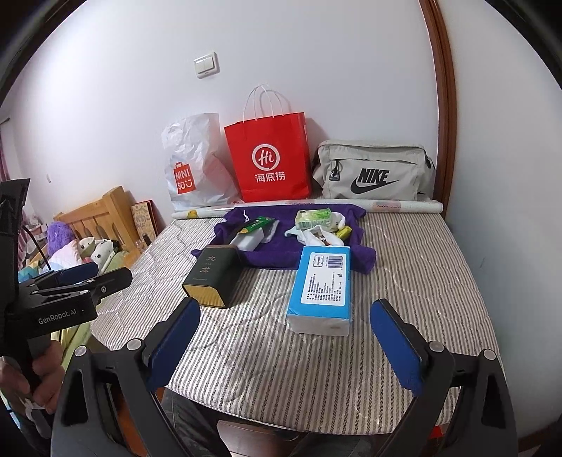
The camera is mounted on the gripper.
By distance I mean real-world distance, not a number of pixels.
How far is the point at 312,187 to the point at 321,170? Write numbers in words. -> three inches
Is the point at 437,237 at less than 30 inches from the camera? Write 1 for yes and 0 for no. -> 1
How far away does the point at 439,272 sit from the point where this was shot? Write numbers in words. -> fifteen inches
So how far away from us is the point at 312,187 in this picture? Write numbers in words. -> twenty-eight inches
